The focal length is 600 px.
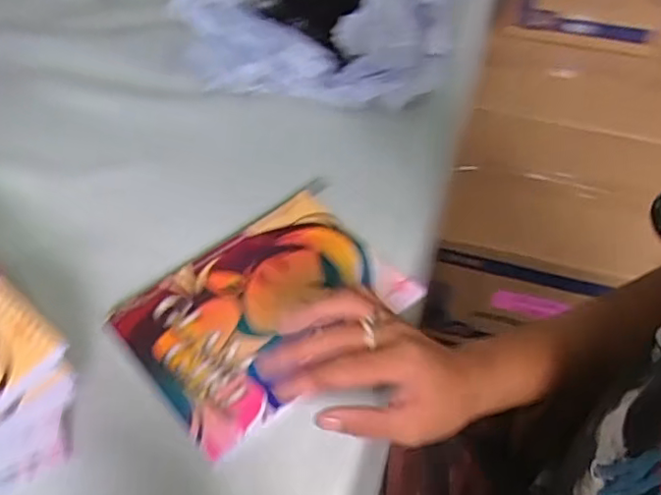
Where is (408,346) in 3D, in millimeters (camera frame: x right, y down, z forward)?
(45, 57, 348)

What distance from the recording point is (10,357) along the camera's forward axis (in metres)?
0.317

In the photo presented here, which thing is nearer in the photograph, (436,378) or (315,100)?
(436,378)

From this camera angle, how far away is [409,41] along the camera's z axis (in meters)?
0.621

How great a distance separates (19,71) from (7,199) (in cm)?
18.4

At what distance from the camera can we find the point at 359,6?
24.23 inches

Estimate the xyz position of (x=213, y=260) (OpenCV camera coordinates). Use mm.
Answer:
(-94, 11, 487)

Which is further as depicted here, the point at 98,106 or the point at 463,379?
the point at 98,106

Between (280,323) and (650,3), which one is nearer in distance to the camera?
(280,323)

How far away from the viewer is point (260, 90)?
0.608m

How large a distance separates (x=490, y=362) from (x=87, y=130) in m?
0.445

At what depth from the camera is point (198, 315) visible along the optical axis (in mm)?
453

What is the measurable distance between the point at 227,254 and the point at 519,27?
98.2 cm

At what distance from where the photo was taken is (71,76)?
25.53 inches

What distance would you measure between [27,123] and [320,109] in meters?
0.294

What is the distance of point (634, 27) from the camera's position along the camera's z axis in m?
1.210

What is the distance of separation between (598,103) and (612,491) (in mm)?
1169

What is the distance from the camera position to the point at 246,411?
40.4 cm

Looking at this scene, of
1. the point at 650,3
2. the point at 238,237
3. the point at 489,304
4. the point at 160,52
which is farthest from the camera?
the point at 650,3

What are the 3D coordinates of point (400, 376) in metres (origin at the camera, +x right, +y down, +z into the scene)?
(0.040, 0.074, 0.344)

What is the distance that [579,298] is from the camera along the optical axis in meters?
0.957

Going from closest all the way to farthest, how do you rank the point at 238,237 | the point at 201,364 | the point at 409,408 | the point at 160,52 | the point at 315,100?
the point at 409,408
the point at 201,364
the point at 238,237
the point at 315,100
the point at 160,52

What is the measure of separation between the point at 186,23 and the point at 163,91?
0.087m
